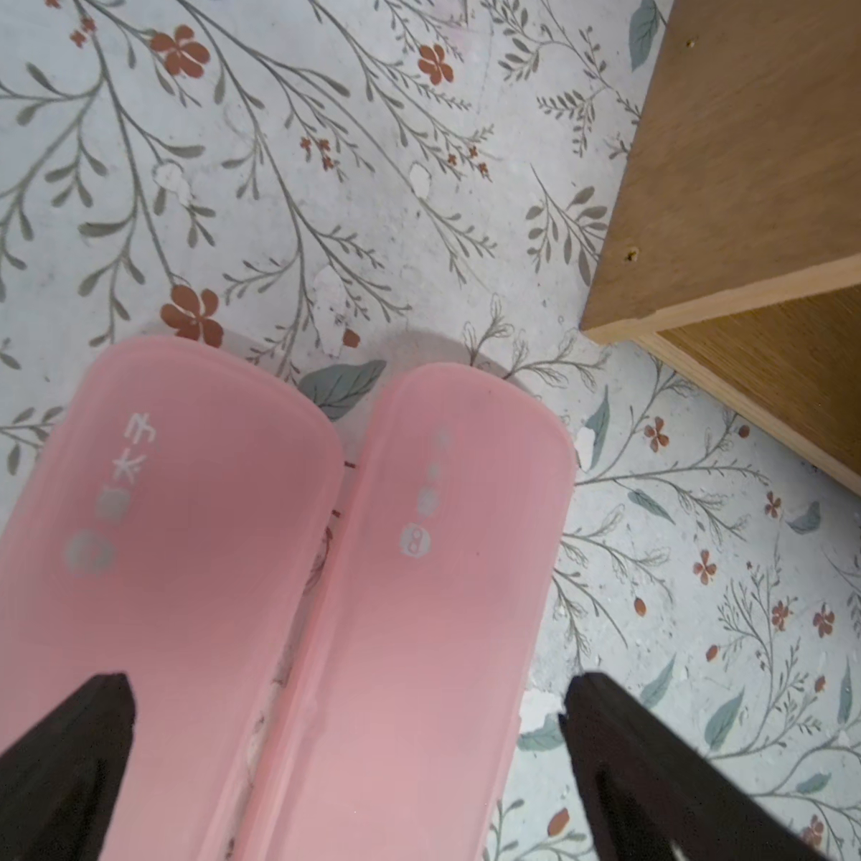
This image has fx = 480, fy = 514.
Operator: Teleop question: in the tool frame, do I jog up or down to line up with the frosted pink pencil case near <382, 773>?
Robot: down
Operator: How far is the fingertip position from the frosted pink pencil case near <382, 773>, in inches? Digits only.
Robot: 2.5
